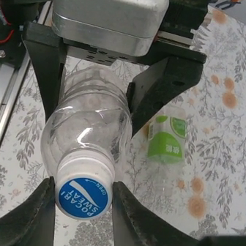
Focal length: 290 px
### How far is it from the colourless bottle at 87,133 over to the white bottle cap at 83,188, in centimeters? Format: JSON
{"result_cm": 4.1}

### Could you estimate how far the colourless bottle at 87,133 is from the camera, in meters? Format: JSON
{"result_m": 0.166}

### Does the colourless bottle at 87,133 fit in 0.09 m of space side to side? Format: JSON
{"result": true}

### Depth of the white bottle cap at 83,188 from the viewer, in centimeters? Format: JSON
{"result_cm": 13.6}

